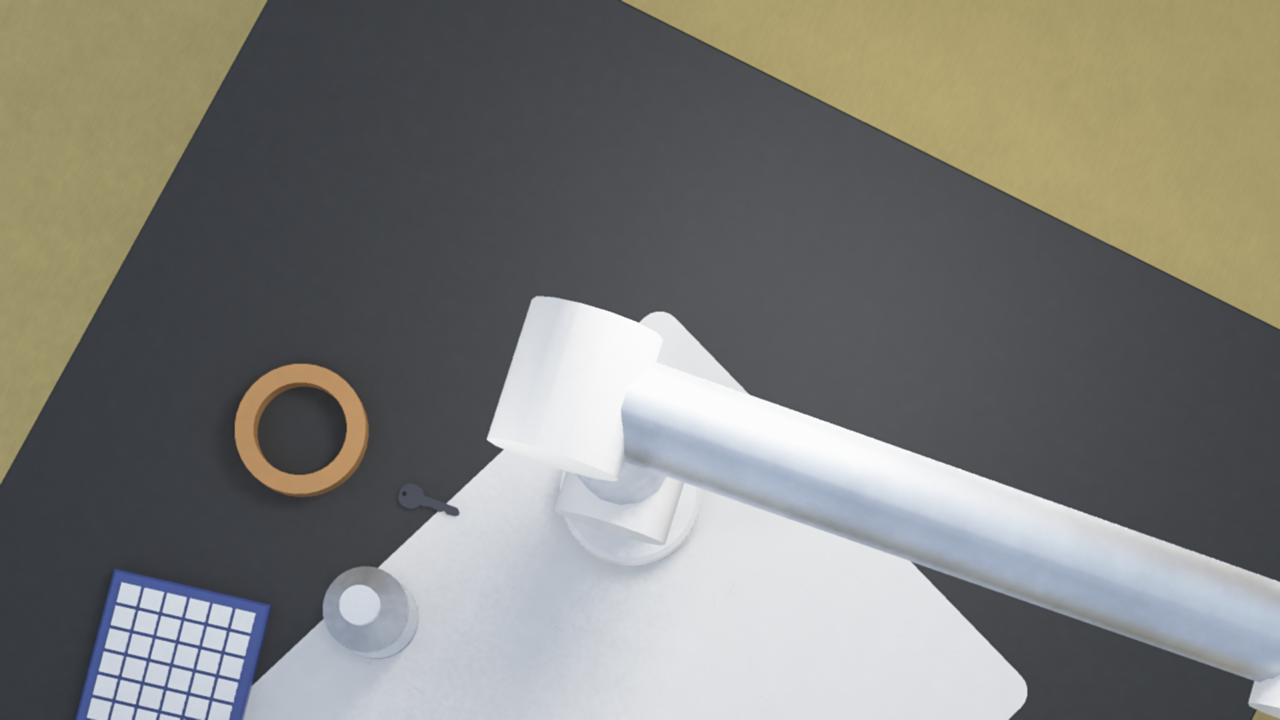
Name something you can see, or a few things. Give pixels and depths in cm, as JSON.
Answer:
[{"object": "key", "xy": [419, 500], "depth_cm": 239.0}, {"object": "bottle", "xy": [370, 612], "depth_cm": 222.5}]

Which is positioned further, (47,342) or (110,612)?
(47,342)

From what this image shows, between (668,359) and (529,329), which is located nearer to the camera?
(529,329)

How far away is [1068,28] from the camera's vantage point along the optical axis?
308.6cm

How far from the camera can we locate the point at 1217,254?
3.048m

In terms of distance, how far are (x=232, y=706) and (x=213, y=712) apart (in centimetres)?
1.6

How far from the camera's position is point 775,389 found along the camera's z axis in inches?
94.70

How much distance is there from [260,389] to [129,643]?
230 mm

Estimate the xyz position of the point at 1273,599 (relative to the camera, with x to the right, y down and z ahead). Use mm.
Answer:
(407, 154, 1889)

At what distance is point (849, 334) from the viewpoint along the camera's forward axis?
2.412 meters

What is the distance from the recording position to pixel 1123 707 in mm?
2364

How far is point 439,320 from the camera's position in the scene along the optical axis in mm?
2416

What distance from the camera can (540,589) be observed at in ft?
7.814

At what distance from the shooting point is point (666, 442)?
1.831 m

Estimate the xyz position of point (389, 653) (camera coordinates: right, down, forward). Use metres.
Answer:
(-0.199, 0.234, 2.339)

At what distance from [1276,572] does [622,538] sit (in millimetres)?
531

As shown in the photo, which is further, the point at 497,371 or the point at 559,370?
the point at 497,371

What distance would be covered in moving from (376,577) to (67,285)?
913 mm
